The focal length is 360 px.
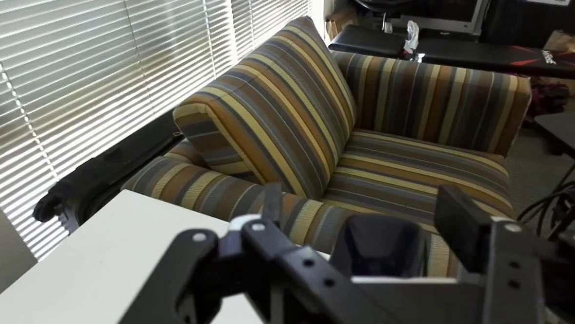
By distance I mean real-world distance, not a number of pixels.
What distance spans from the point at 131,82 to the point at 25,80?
307mm

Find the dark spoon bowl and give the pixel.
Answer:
[379, 247]

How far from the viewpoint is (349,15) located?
2536 millimetres

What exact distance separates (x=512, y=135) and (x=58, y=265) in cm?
111.9

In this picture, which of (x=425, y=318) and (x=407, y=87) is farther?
(x=407, y=87)

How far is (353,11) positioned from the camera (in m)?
2.591

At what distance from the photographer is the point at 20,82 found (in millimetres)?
832

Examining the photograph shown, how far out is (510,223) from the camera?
12.2 cm

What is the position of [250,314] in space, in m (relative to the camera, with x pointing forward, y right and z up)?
(0.411, -0.043, -0.175)

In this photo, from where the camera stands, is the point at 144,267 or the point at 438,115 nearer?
the point at 144,267

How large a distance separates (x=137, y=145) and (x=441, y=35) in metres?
2.366

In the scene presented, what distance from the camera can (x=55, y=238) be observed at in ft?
3.306

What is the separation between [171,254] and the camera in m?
0.104

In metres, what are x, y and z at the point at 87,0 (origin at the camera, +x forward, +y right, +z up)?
(0.925, -0.510, 0.413)

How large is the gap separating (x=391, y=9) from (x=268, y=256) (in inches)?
104.09

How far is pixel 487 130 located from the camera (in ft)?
3.420

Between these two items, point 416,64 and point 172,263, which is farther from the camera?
point 416,64

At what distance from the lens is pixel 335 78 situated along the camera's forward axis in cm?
105.0
